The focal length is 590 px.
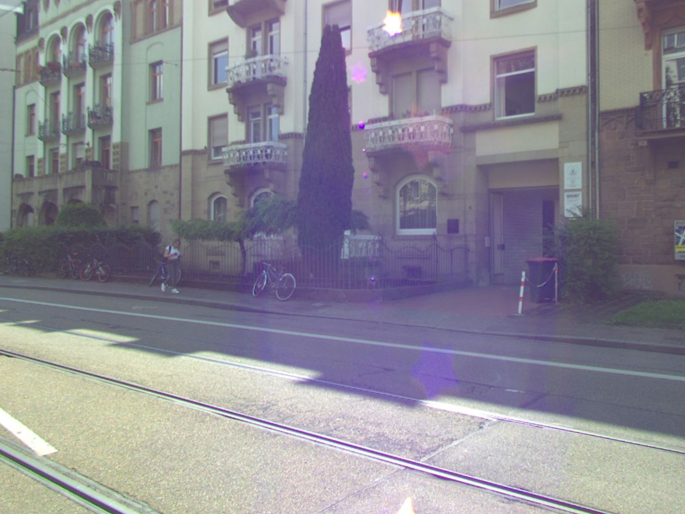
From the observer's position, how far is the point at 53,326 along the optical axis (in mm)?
11326

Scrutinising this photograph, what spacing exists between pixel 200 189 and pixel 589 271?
19.7 meters

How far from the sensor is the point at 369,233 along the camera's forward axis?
2191 cm

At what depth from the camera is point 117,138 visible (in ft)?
106

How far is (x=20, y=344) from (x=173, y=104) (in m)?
22.9

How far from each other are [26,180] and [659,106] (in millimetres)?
34009

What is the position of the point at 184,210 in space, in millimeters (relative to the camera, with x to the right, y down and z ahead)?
(-7632, -2210, 28805)

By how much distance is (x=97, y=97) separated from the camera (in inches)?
1333

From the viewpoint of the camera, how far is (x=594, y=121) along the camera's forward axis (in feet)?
54.5

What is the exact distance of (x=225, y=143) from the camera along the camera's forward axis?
2758cm

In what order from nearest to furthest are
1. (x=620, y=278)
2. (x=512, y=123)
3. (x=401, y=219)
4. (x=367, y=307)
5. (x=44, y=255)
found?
(x=367, y=307) → (x=620, y=278) → (x=512, y=123) → (x=401, y=219) → (x=44, y=255)

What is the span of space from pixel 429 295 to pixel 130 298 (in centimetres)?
856

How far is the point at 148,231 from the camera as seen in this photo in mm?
27885

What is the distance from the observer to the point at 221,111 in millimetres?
27446

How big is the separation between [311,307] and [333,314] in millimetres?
1204

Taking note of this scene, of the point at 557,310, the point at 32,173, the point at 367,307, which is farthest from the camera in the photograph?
the point at 32,173

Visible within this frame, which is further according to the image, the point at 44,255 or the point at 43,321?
the point at 44,255

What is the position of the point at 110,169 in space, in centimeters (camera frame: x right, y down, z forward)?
(-1288, -474, 3297)

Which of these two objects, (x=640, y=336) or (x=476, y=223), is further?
(x=476, y=223)

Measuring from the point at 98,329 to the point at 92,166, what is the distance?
22.6m

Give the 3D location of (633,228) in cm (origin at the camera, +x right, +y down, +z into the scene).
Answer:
(803, -76, 1594)

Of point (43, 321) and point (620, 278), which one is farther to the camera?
point (620, 278)

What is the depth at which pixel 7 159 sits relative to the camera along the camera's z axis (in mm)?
47141
